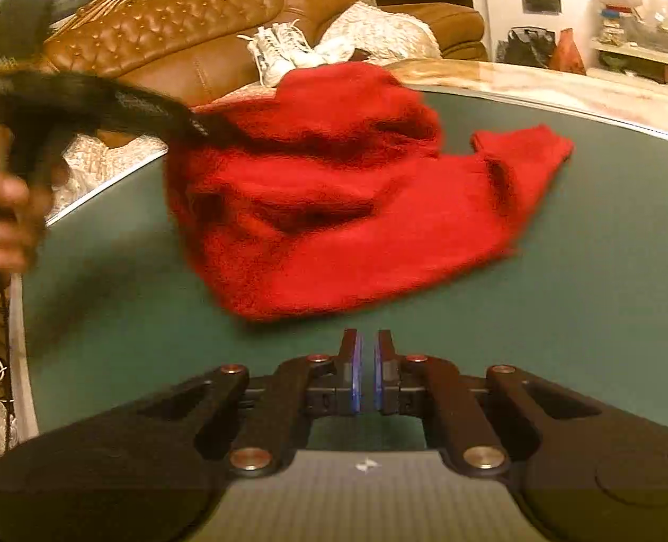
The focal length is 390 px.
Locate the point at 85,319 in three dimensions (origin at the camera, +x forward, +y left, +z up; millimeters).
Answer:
(307, 227, -47)

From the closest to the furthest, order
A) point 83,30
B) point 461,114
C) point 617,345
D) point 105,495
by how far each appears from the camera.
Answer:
point 105,495 → point 617,345 → point 461,114 → point 83,30

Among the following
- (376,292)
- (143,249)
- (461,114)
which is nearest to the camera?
(376,292)

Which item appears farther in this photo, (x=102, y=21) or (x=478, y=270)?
(x=102, y=21)

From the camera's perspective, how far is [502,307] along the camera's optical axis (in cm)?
22.3

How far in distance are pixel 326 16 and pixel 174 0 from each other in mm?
668

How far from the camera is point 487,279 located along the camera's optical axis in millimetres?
243

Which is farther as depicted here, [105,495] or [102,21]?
[102,21]

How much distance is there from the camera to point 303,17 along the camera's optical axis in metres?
1.423

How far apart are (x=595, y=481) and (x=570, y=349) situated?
0.558 ft

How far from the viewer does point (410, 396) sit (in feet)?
0.302

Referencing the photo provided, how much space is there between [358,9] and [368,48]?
0.257 metres

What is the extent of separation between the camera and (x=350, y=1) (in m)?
1.509

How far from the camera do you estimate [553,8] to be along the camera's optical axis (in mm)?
1397

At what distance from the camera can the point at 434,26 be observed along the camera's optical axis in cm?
120.4

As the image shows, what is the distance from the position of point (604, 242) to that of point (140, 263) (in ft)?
1.318

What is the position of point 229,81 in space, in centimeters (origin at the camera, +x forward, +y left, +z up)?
(131.9, 40.2, 69.8)

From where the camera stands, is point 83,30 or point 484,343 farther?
point 83,30

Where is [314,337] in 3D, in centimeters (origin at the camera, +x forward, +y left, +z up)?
(24.0, 1.2, -4.0)

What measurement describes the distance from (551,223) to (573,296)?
0.256 feet

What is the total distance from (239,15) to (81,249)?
1363mm

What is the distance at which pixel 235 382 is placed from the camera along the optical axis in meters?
0.084

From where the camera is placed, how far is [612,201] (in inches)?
10.59
